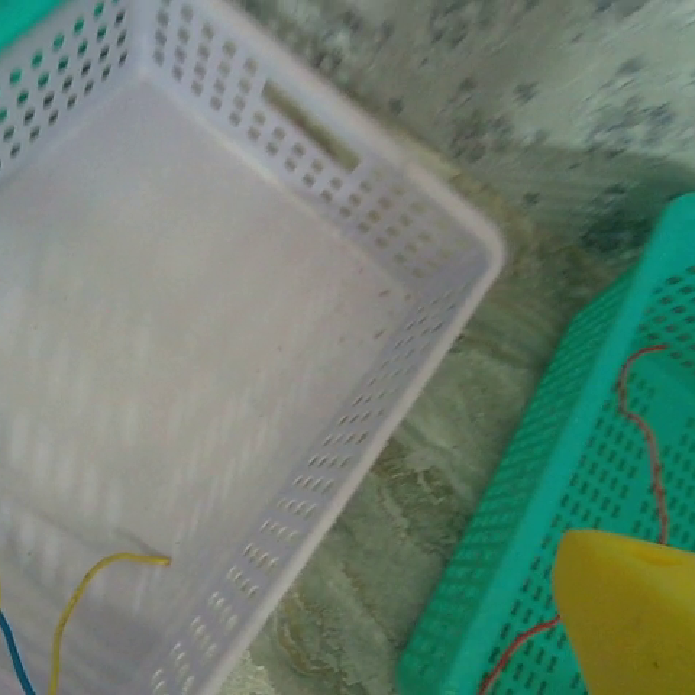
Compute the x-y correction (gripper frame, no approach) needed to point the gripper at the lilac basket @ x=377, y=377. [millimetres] Move the gripper 62 mm right and 83 mm down.
